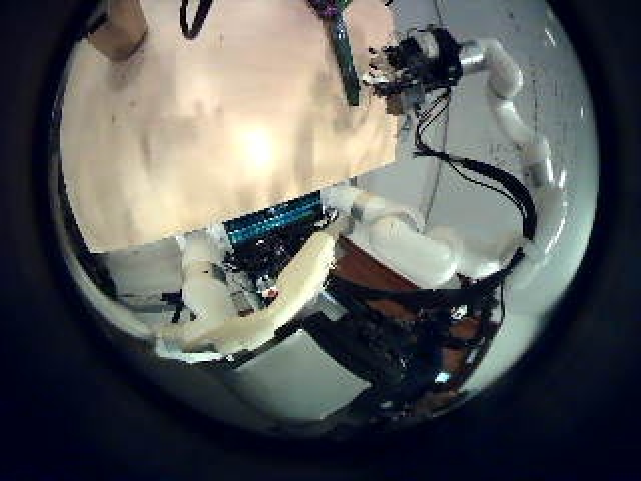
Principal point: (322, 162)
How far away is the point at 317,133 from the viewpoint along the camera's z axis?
40.6cm

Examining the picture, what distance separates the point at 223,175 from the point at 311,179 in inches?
9.05

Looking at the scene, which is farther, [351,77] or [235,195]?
[351,77]

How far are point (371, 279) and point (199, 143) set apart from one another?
168.1 centimetres

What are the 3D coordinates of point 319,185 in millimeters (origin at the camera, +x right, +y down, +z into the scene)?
(-10, 68, 451)

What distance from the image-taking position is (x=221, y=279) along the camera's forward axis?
19.9 centimetres

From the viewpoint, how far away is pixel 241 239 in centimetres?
37.7

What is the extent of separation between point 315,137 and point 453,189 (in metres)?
1.07

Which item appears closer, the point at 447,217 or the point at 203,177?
the point at 203,177

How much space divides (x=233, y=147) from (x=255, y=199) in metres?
0.13

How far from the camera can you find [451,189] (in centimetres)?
85.3

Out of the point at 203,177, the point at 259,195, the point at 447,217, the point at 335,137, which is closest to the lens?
the point at 203,177

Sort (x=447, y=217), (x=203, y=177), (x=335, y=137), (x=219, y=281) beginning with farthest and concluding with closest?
(x=447, y=217) → (x=335, y=137) → (x=203, y=177) → (x=219, y=281)

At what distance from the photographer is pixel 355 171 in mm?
546

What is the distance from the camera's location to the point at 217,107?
24.6cm

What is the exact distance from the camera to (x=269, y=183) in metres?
0.35

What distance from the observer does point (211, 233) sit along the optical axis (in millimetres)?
301

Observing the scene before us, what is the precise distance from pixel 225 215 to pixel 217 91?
266mm

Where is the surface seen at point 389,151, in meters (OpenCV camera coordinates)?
(0.318, -0.054, 0.685)

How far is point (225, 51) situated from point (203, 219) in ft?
1.17

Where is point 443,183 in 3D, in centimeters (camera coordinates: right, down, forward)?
(86.7, 14.9, 89.8)

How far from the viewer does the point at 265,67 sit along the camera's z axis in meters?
0.28

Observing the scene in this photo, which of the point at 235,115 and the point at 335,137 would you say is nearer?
the point at 235,115
